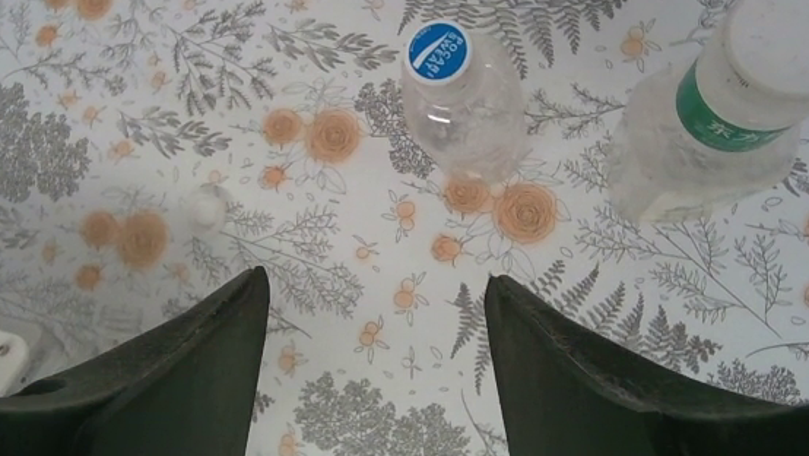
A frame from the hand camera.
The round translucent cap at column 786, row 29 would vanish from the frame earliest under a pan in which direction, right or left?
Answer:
left
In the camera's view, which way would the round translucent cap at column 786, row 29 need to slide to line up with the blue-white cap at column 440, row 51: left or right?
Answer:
left
